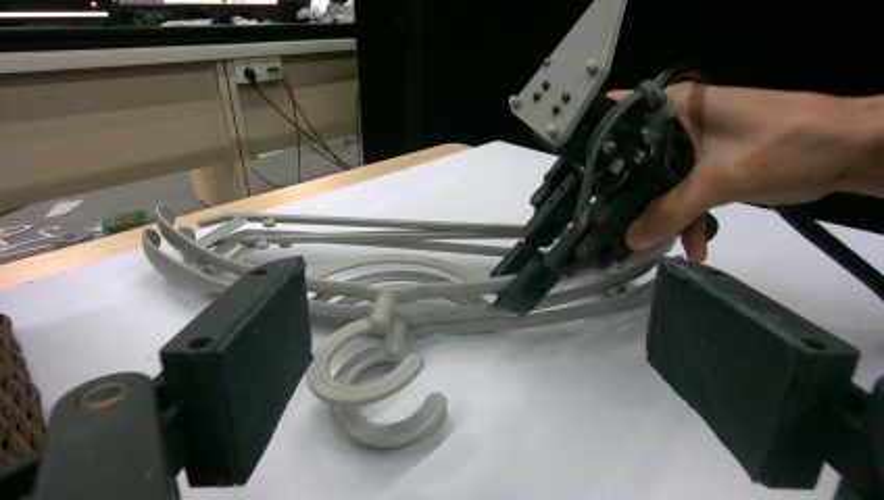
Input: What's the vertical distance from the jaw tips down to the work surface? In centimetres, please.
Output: 14.1
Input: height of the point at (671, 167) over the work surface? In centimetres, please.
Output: 12.6
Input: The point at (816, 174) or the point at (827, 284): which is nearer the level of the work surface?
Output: point at (827, 284)
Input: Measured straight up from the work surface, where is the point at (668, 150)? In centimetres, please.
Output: 13.7
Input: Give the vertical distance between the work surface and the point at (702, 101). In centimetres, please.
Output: 15.6
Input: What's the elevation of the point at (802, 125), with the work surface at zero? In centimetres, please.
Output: 15.0
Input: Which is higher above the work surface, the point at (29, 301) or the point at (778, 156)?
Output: point at (778, 156)
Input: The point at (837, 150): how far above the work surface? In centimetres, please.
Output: 14.0
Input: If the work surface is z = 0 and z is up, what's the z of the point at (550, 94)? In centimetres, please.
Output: 15.9
